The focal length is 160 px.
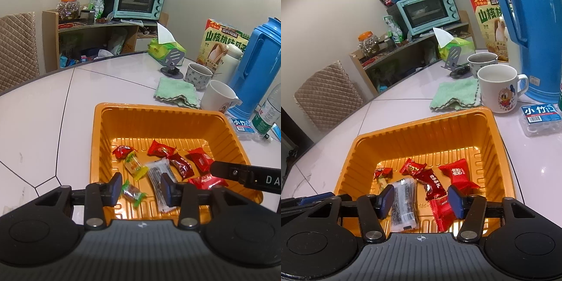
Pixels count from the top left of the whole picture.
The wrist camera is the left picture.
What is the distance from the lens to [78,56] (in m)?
1.02

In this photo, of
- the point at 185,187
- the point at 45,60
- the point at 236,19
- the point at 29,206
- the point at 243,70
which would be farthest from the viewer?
the point at 45,60

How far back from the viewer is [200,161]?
0.29m

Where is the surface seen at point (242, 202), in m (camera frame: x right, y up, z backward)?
(0.055, -0.034, -0.069)

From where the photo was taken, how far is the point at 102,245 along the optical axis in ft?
0.15

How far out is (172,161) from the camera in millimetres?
286

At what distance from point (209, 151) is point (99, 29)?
1.34m

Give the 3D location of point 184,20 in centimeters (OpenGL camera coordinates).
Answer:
(33.8, 91.5, -94.0)

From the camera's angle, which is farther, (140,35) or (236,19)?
(140,35)

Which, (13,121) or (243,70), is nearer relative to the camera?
(13,121)

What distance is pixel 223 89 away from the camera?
399 millimetres

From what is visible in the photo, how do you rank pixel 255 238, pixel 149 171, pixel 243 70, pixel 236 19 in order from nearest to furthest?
pixel 255 238
pixel 149 171
pixel 243 70
pixel 236 19

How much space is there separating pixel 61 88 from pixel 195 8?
1.10 meters

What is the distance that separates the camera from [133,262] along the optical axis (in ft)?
0.13

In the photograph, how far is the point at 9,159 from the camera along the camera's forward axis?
0.23 m

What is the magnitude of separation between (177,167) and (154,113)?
0.349 ft

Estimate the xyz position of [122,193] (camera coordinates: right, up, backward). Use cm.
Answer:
(-2.8, -8.2, -23.8)

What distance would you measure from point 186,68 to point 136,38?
2.096 ft

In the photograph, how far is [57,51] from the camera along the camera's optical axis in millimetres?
717

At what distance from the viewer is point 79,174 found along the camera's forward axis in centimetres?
25.4

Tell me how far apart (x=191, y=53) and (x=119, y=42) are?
567 mm

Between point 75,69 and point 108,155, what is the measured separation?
363 mm

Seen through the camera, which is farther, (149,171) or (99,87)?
(99,87)
